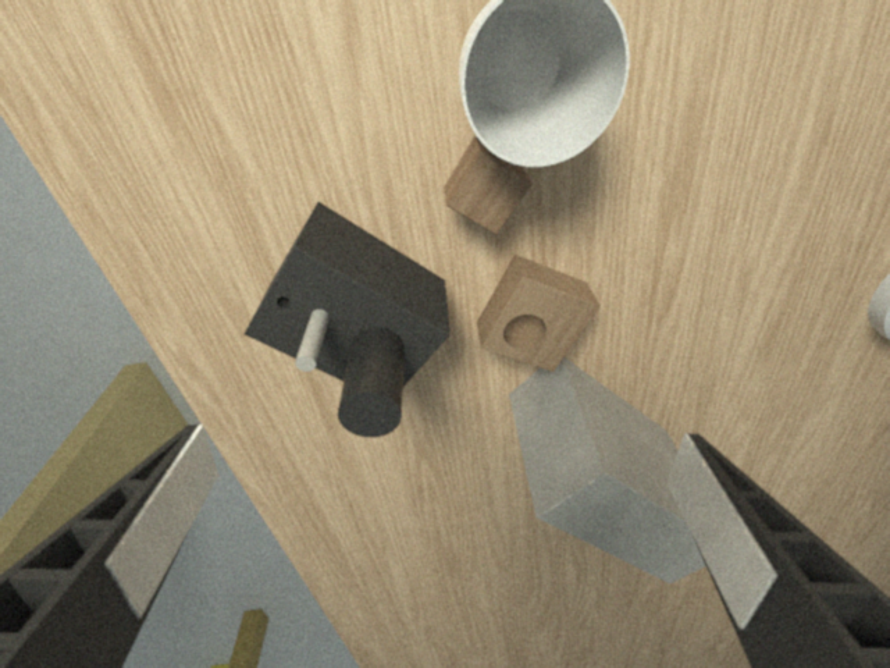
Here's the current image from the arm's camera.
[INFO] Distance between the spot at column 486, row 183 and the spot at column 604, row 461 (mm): 193 millimetres
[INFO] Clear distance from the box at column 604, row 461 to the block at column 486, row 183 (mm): 140 millimetres
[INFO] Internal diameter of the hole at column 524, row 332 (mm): 32 millimetres
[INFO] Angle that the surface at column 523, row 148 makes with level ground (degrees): 87 degrees
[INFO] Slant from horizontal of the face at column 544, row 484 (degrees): 90 degrees
